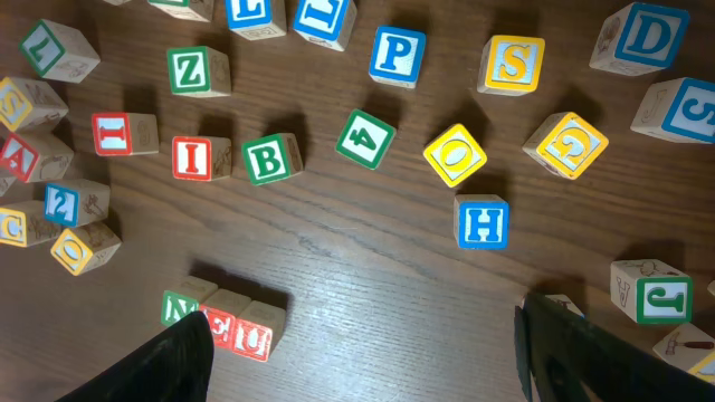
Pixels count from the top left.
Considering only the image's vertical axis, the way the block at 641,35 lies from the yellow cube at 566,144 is up.
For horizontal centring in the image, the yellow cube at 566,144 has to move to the left.
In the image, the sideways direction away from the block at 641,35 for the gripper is left.
